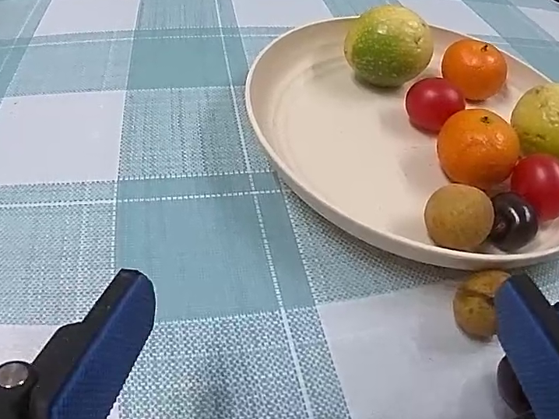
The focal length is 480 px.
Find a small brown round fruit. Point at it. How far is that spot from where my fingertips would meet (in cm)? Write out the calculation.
Where the fingertips would meet: pixel (320, 269), depth ≈ 13.1 cm
Small brown round fruit: pixel (458, 213), depth ≈ 17.9 cm
Ahead = object depth - fingertip depth = 17.9 - 13.1 = 4.8 cm
Right of the fingertips ≈ 5.3 cm
Down from the fingertips ≈ -0.8 cm
Distance = √(ahead² + right² + down²) = √(4.8² + 5.3² + (-0.8)²) = 7.2 cm
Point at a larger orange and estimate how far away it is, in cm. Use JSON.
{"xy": [476, 143], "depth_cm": 20.8}
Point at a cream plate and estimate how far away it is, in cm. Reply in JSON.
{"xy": [342, 139], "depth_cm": 24.1}
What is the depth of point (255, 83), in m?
0.233
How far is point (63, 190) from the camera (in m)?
0.190
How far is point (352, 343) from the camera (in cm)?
15.9
